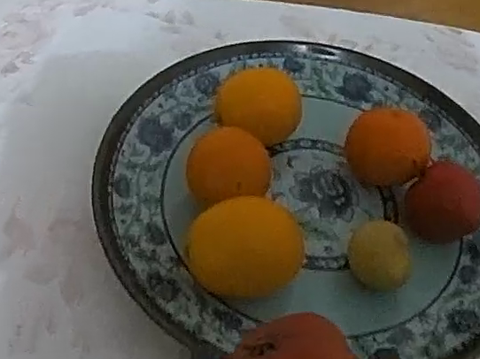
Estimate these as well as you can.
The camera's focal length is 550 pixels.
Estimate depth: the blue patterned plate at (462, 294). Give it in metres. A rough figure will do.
That's 0.20 metres.

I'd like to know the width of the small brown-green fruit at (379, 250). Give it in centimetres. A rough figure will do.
Probably around 2 centimetres.

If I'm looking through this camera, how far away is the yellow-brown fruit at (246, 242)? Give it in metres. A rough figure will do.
About 0.17 metres.

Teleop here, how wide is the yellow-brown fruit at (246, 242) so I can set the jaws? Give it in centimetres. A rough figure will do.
About 4 centimetres across.

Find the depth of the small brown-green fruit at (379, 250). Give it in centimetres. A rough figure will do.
Roughly 19 centimetres from the viewpoint.

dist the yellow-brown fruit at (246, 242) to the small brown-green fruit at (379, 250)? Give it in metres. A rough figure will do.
roughly 0.05 metres

